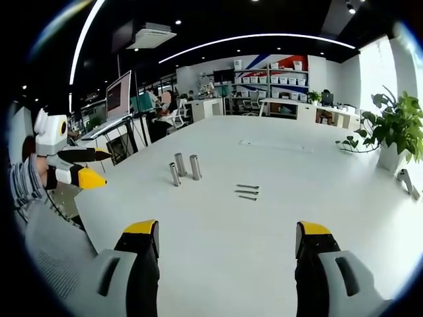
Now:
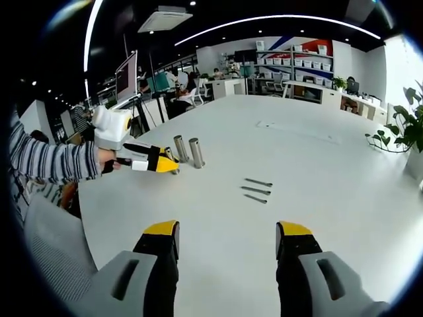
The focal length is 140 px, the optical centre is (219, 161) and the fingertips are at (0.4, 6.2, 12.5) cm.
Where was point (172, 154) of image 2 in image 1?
[175, 169]
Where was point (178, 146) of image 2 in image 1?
[178, 162]
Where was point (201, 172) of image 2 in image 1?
[200, 183]
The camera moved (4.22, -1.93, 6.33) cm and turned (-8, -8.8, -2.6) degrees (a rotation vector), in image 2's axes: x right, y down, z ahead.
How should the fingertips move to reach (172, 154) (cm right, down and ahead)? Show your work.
Match in image 1: (175, 169)
Lens distortion: small
With the camera's turn undone = (175, 169) rotated by (8, 8.8, 2.6) degrees = (198, 148)
Parallax in x = 198 - 172 = 26 px
Pixels from centre = 198 - 219 = -21 px
Depth = (focal length * move right - pixels from centre * move ahead) / parallax = (140 * 4.22 - (-21) * 6.33) / 26 = (590.8 - (-132.93)) / 26 = 723.73 / 26 = 27.8 cm
Right of the camera: about -9.9 cm
Down from the camera: about -1.4 cm
Offset = (right, down, depth) - fingertips = (-9.9, -1.4, 27.8) - (0.4, 6.2, 12.5) = (-10.3, -7.6, 15.3) cm
Would the fingertips close on that exact spot? no
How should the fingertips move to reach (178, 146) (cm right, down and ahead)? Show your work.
Match in image 1: (178, 162)
Lens distortion: small
With the camera's turn undone = (178, 162) rotated by (8, 8.8, 2.6) degrees = (201, 141)
Parallax in x = 201 - 178 = 23 px
Pixels from centre = 201 - 219 = -18 px
Depth = (focal length * move right - pixels from centre * move ahead) / parallax = (140 * 4.22 - (-18) * 6.33) / 23 = (590.8 - (-113.94)) / 23 = 704.74 / 23 = 30.6 cm
Right of the camera: about -9.5 cm
Down from the camera: about -3.5 cm
Offset = (right, down, depth) - fingertips = (-9.5, -3.5, 30.6) - (0.4, 6.2, 12.5) = (-9.9, -9.7, 18.1) cm
Would the fingertips close on that exact spot? no
